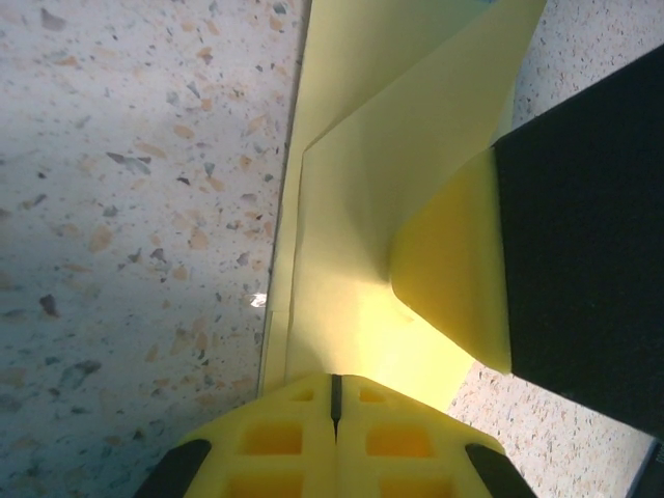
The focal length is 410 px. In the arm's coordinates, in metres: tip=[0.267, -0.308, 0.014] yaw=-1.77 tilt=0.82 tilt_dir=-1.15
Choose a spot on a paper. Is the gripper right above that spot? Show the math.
Paper: at (434, 80)
Going straight down, the gripper lands at: (324, 390)
Error right in the picture: about 0.040 m
Error up in the picture: about 0.083 m
Picture right, in the arm's axes = (cos(yaw), sin(yaw)) = (cos(-1.77), sin(-1.77)) = (-0.198, -0.980)
Picture up, in the arm's axes = (-sin(yaw), cos(yaw)) = (0.980, -0.198)
Move = error right * picture right + error up * picture up = 0.040 * (-0.198, -0.980) + 0.083 * (0.980, -0.198) = (0.073, -0.056) m
New position = tip + move = (0.267, -0.308) + (0.073, -0.056) = (0.340, -0.364) m
Length of the move = sqrt(0.073^2 + (-0.056)^2) = 0.092 m
Lined up (within 0.02 m)? 0.092 >= 0.02, so no
